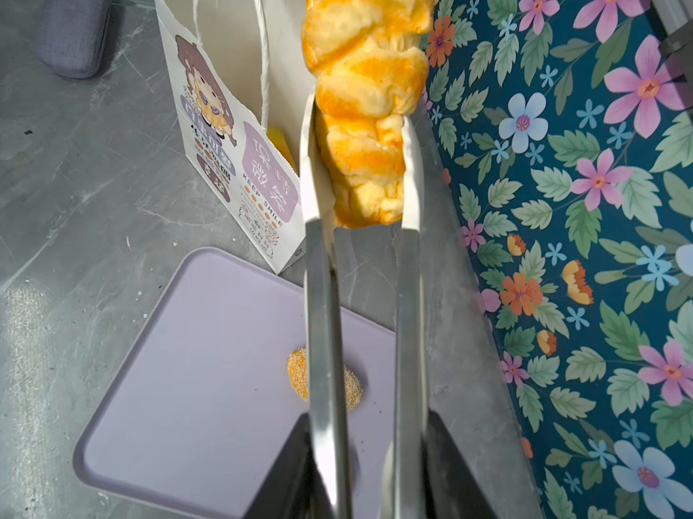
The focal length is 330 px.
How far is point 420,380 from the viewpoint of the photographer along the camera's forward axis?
83 mm

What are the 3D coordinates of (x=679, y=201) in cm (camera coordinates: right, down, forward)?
(38.1, -6.2, 34.5)

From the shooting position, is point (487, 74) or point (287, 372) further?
point (487, 74)

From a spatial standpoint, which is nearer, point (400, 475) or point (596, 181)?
point (400, 475)

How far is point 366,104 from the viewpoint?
0.116 metres

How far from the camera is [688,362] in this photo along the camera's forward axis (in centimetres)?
36.3

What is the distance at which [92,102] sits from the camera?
0.454m

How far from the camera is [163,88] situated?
0.490m

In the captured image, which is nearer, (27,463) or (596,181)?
(27,463)

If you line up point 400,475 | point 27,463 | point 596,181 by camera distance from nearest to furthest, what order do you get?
point 400,475 → point 27,463 → point 596,181

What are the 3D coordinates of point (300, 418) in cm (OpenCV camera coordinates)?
(-1.2, 3.9, 9.0)

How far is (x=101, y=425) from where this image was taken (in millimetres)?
384

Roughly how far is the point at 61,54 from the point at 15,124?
9.8cm

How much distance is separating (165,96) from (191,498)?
1.641 ft

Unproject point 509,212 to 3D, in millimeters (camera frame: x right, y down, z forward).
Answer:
(287, -78, 550)

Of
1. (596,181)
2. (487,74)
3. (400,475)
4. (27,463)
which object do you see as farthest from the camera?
(487,74)

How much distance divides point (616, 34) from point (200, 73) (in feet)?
1.568

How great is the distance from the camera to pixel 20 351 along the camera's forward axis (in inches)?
14.86

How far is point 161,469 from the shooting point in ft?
1.290

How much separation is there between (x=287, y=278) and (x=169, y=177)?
21.1 cm

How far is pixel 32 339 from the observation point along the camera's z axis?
1.256 ft

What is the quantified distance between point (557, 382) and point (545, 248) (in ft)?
0.676

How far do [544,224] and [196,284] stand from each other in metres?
0.521
